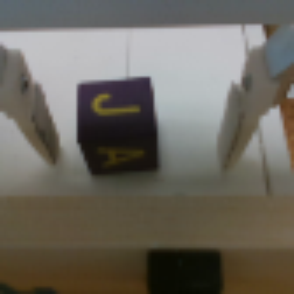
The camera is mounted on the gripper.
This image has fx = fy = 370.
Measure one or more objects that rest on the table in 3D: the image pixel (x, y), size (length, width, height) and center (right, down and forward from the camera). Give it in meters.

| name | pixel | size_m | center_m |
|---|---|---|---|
| purple letter cube | [117, 127] | [0.035, 0.034, 0.035] | [-0.014, -0.009, 0.183] |

